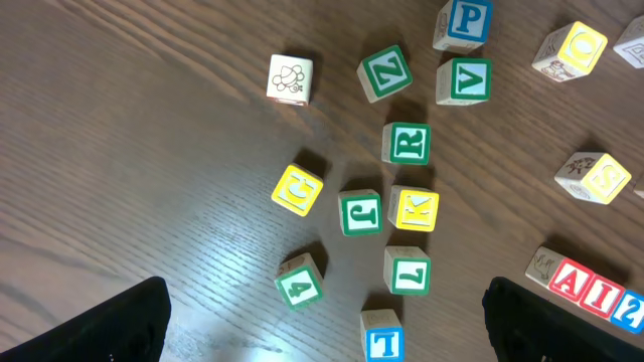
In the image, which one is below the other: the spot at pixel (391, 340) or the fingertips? the spot at pixel (391, 340)
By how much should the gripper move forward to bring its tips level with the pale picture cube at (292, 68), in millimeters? 177
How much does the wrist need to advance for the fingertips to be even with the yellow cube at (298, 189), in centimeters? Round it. 15
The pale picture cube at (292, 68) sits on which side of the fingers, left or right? left
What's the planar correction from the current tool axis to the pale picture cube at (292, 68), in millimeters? 23 to the left / 42 up
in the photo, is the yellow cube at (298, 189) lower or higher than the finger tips higher
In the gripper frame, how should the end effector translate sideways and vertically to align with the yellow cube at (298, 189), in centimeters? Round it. 2 to the left / 4 down
